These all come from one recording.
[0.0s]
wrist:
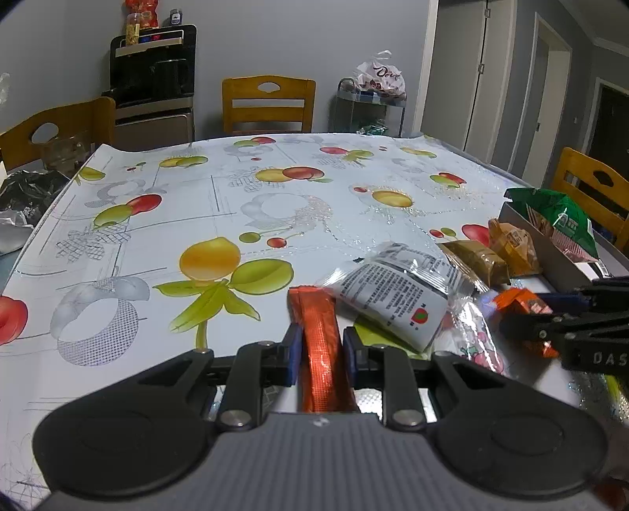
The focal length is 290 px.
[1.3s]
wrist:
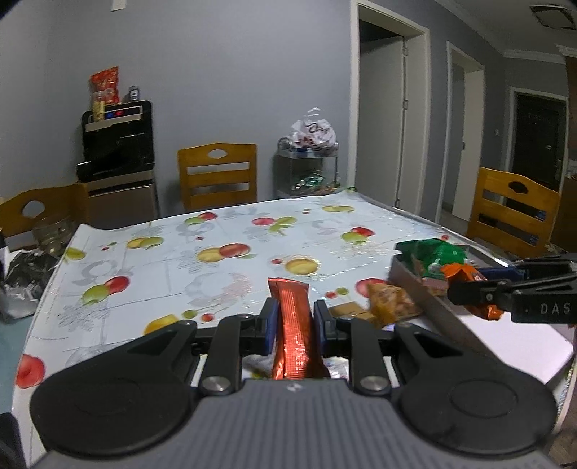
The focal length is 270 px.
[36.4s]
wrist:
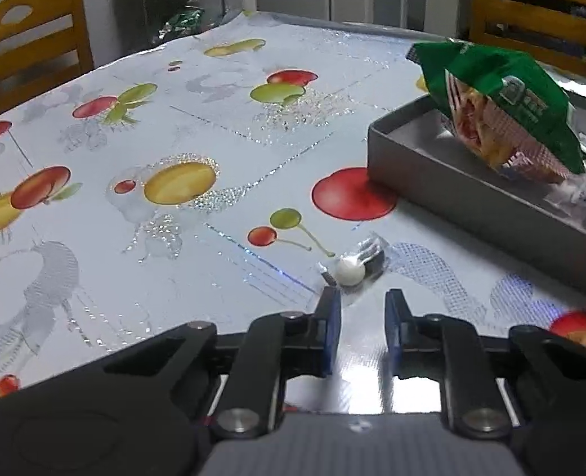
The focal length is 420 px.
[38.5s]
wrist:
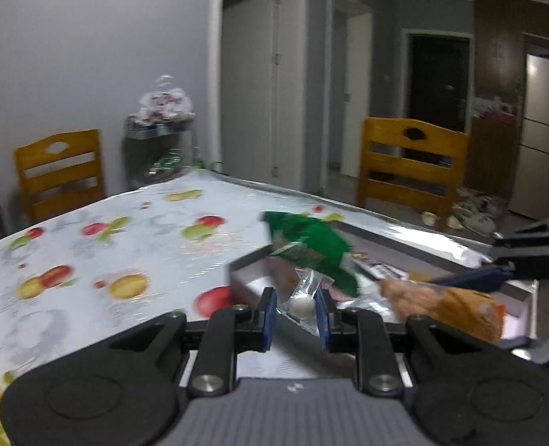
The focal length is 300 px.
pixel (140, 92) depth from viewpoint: 135.9 cm
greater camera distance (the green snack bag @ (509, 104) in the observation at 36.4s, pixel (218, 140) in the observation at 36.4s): pixel (218, 140) in the observation at 36.4s
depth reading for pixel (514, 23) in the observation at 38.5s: 192.4 cm
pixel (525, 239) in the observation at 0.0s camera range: 22.4 cm
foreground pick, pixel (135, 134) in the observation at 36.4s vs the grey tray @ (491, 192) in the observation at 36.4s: the grey tray @ (491, 192) in the observation at 36.4s
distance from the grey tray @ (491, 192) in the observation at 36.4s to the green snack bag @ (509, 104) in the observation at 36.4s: 4.9 cm
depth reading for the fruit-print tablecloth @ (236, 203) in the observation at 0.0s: 32.0 cm
